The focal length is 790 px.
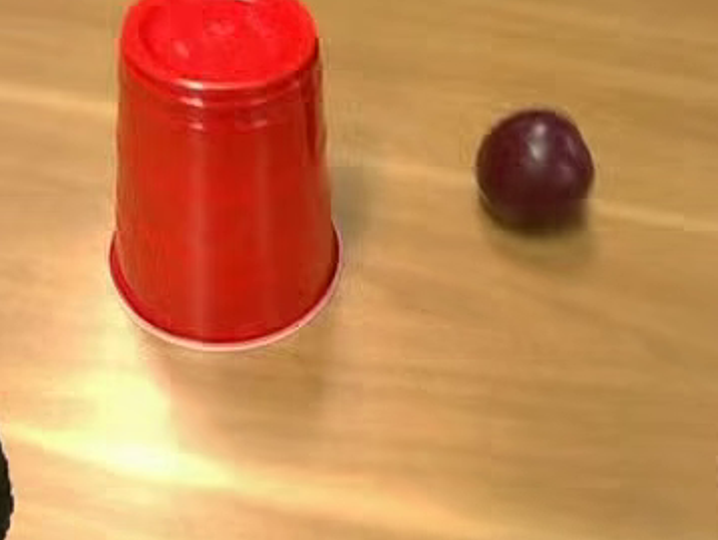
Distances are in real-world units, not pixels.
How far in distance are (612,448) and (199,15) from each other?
0.211 m

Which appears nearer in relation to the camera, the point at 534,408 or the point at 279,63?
the point at 279,63

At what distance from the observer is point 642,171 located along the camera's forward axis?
38.8 centimetres

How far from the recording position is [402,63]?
0.419 metres

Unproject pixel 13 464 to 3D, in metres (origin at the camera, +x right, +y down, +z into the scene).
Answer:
(-0.114, 0.064, 0.266)

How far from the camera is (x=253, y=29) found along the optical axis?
9.52 inches

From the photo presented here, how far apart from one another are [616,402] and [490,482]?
2.50 inches

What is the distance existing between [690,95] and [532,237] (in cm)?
15.7

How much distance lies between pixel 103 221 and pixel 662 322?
0.240 meters

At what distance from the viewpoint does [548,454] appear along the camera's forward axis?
0.949 feet

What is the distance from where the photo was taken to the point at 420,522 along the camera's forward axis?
0.885 ft

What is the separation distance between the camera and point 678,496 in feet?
0.935

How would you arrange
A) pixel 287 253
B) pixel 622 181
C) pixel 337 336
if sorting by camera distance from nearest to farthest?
pixel 287 253, pixel 337 336, pixel 622 181

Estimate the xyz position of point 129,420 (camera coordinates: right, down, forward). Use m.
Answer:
(-0.080, 0.052, 0.280)

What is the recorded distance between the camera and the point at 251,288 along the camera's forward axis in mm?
285

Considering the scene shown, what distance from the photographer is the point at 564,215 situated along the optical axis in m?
0.340

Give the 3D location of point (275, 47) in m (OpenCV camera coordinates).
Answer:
(-0.026, -0.069, 0.239)

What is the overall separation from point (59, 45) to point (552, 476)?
1.032 feet

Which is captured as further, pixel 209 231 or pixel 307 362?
pixel 307 362

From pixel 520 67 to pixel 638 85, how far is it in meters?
0.068

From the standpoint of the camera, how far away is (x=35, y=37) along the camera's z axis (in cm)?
39.9

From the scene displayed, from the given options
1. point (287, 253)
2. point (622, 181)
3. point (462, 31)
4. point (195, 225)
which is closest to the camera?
point (195, 225)

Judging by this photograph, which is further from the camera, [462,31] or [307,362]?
[462,31]
